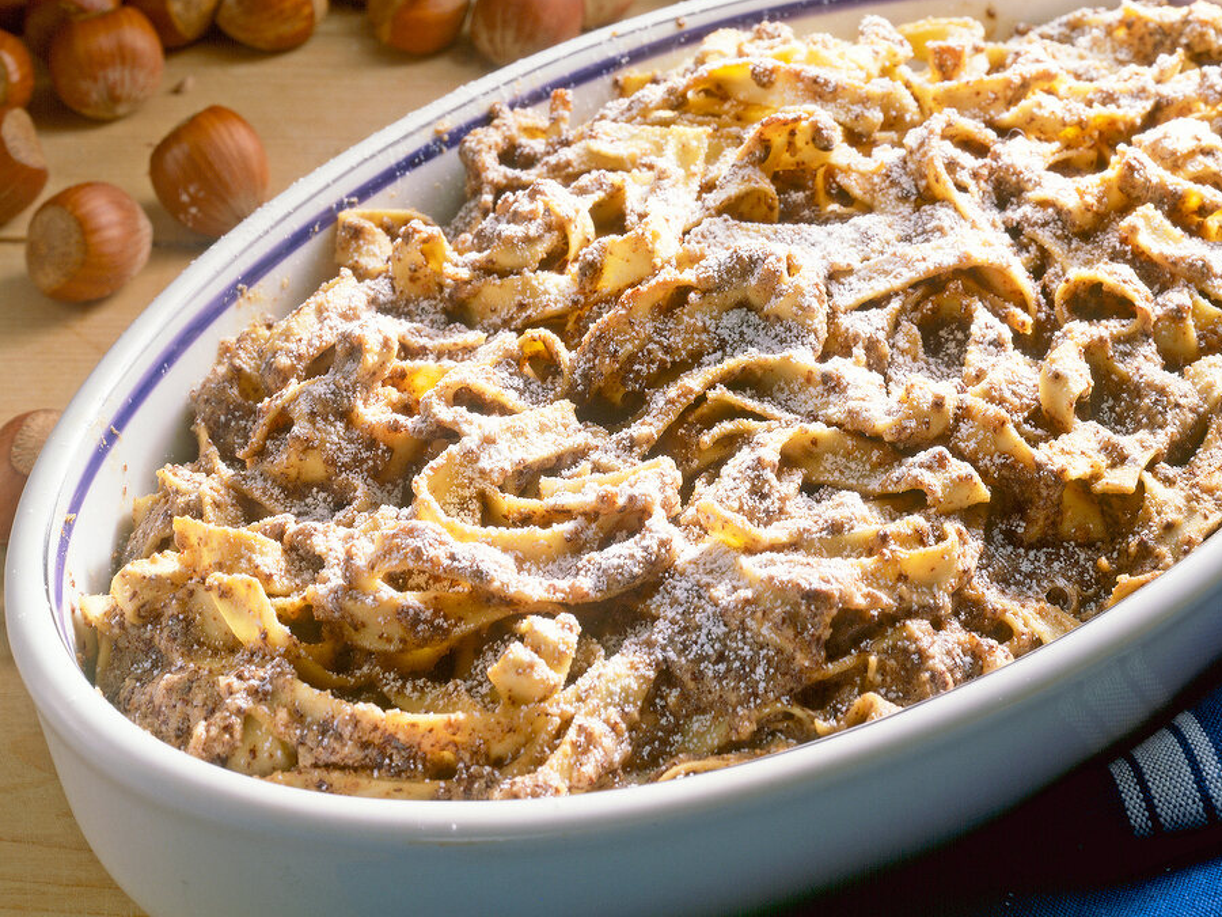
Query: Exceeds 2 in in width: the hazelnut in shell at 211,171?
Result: no
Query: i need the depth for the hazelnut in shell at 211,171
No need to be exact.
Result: roughly 37 cm
